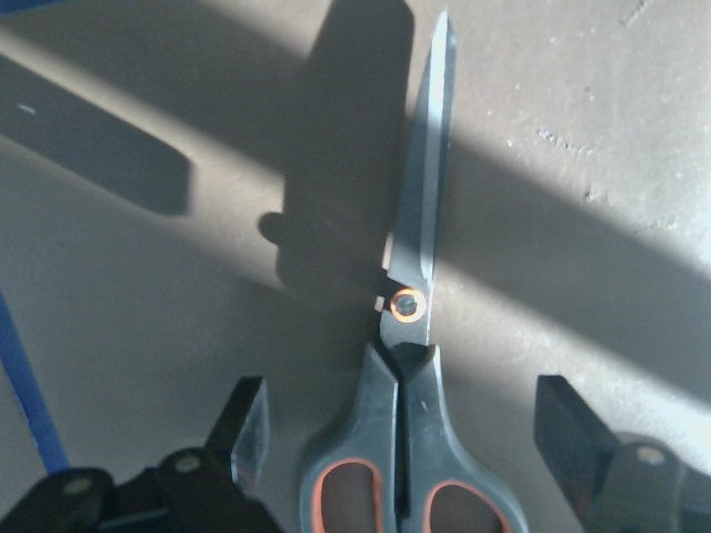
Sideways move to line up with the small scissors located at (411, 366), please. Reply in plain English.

0.3cm to the right, more or less.

